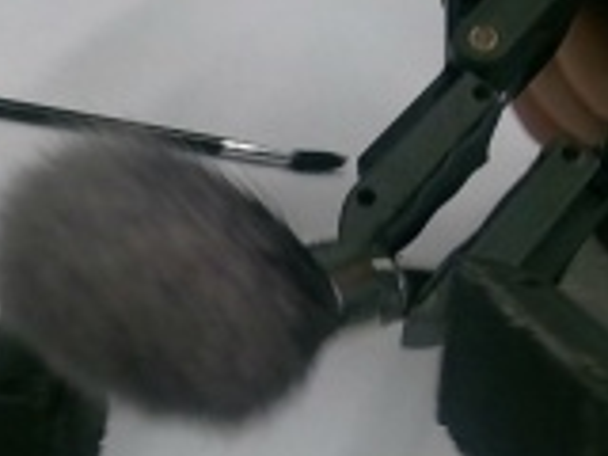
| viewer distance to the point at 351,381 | 10.4 in |
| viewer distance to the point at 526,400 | 3.4 in |
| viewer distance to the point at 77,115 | 11.2 in |
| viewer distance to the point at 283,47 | 15.2 in |
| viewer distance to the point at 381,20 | 17.9 in |
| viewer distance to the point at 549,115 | 8.6 in |
